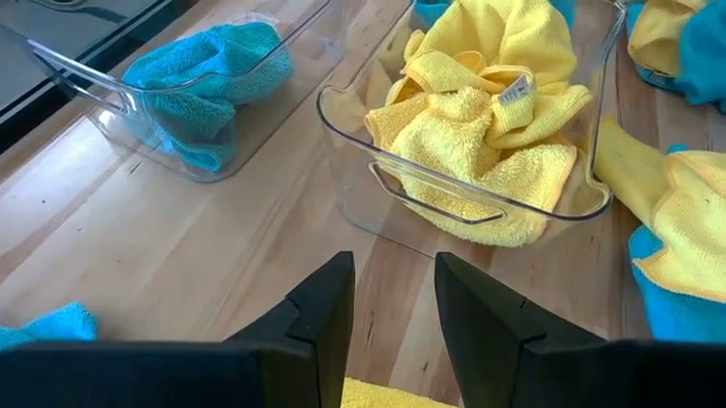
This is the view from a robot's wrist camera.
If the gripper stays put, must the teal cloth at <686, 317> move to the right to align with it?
No
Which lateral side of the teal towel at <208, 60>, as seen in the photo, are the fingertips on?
Right
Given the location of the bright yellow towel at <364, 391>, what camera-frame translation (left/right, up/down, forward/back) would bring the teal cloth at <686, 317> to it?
19.4cm to the left / 2.8cm down / 3.2cm back
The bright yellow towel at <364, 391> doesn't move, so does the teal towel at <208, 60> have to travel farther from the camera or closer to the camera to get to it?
Closer
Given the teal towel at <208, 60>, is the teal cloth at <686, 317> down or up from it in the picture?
Down
